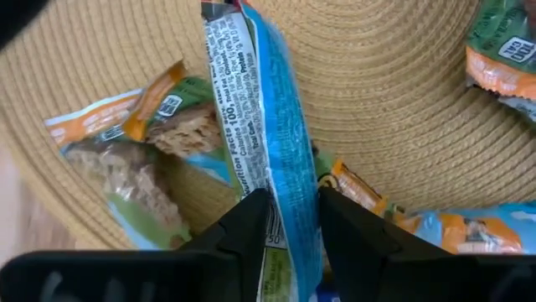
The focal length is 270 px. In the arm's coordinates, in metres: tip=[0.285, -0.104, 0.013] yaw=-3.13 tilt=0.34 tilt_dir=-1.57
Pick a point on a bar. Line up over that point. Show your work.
Bar: at (272, 143)
Spot straight below the gripper: (295, 200)
Offset right in the picture: about -0.009 m
Offset up in the picture: about 0.023 m
Picture right, in the arm's axes = (cos(yaw), sin(yaw)) = (cos(-3.13), sin(-3.13)) = (-1.000, -0.012)
Picture up, in the arm's axes = (-sin(yaw), cos(yaw)) = (0.012, -1.000)
Move = offset right * picture right + offset up * picture up = -0.009 * (-1.000, -0.012) + 0.023 * (0.012, -1.000) = (0.009, -0.023) m
Target = tip + move = (0.285, -0.104) + (0.009, -0.023) = (0.294, -0.127) m
Length of the move = sqrt(0.009^2 + (-0.023)^2) = 0.025 m
Lined up to begin with (within 0.02 m)? 0.025 >= 0.02, so no
